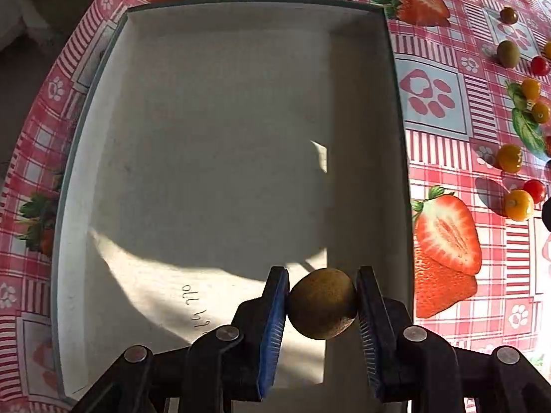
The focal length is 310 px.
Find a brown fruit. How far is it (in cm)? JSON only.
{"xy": [323, 302], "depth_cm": 10.5}
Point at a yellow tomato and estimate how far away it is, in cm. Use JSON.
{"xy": [519, 207], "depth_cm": 19.1}
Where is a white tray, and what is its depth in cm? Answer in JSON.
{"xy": [240, 142], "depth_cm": 19.6}
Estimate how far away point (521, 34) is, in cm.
27.3
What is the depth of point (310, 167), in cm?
19.6
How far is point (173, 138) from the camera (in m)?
0.192
